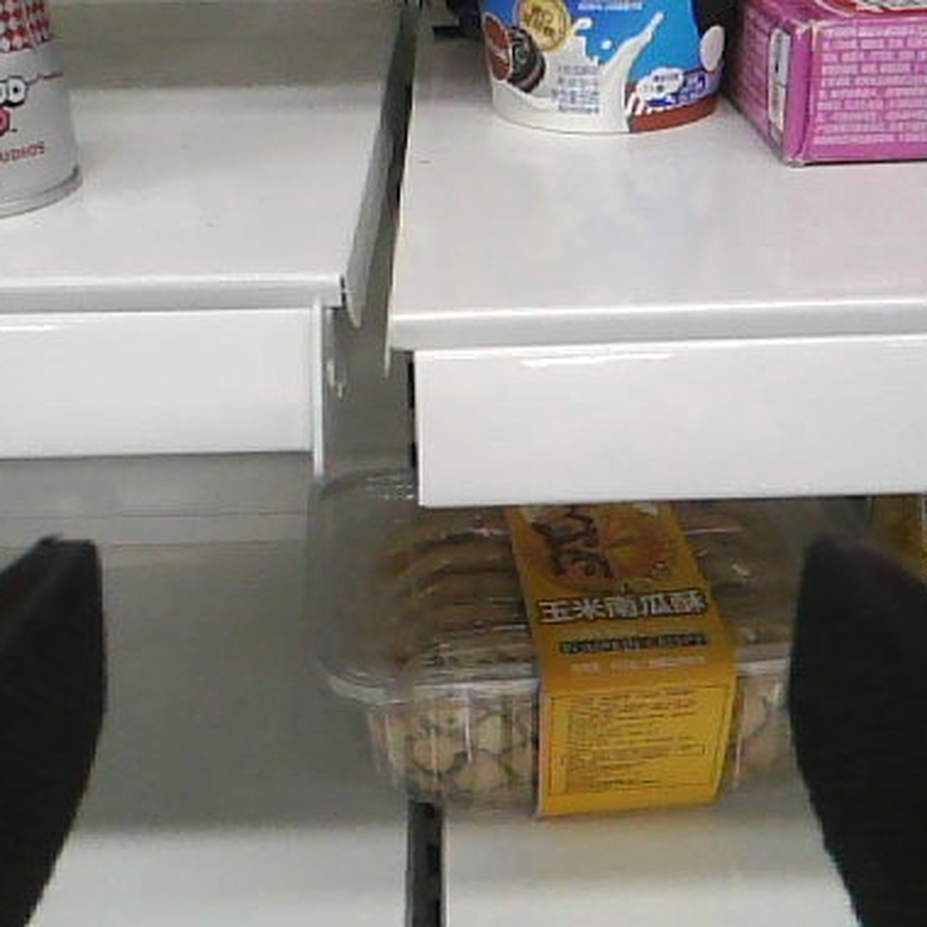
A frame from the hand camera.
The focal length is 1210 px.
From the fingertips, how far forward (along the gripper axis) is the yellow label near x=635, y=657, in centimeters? approximately 26.7 centimeters
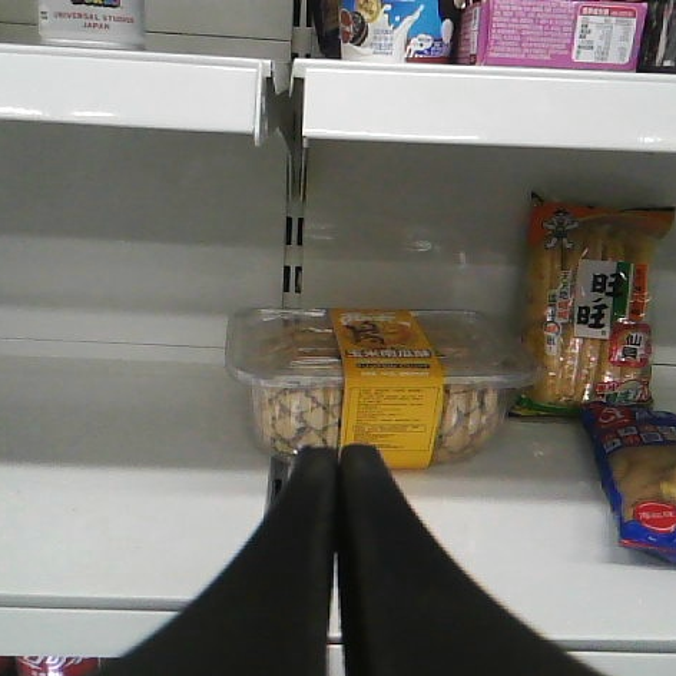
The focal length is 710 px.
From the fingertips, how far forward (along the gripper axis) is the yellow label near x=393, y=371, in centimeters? approximately 35.8 centimeters
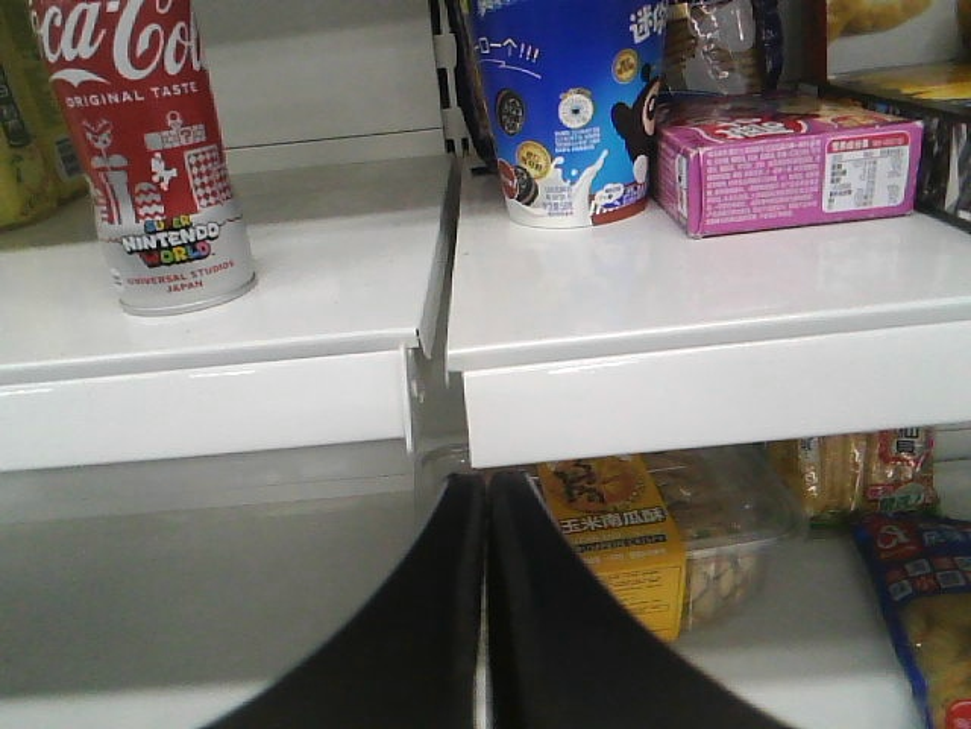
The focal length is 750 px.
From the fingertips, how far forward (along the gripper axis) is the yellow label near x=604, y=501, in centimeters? approximately 30.7 centimeters
